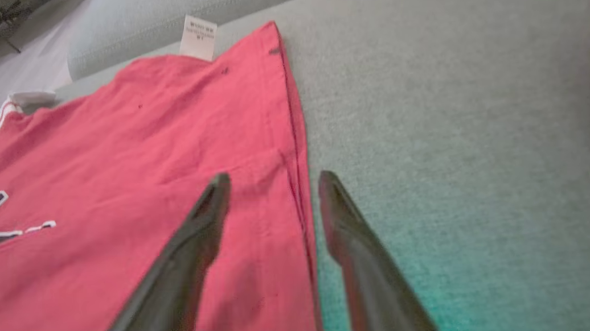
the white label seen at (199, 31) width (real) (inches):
1.0
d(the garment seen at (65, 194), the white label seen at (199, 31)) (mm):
151
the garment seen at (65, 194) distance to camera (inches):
7.2
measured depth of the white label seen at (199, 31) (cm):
22.7
